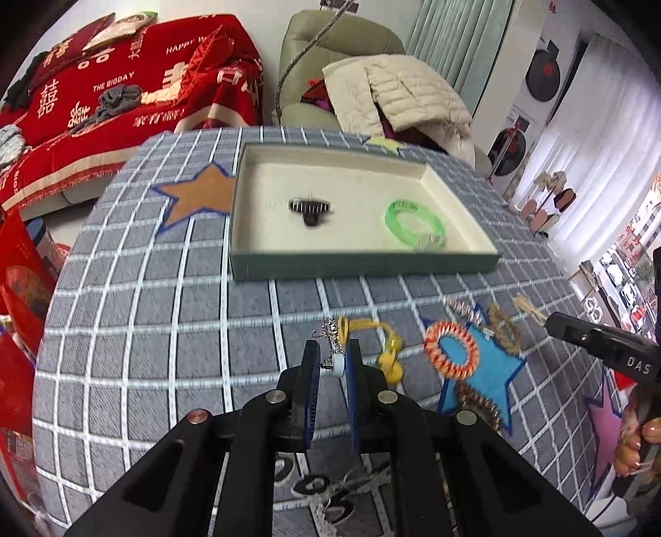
Euclidean pixel [208, 320]–pixel [518, 230] (mm) ... 517
pixel [275, 132] rearward offset from pixel [498, 295] (mm) ... 148
pixel [518, 230] distance to camera (mm) ... 392
pixel [208, 320]-to-pixel [376, 166] depth gap (mm) ... 189
dist pixel [275, 132] to pixel [498, 295] (mm) ... 446
estimated depth of pixel [230, 332] (mm) ... 169
Euclidean distance pixel [376, 166] to pixel [230, 332] (mm) ... 319
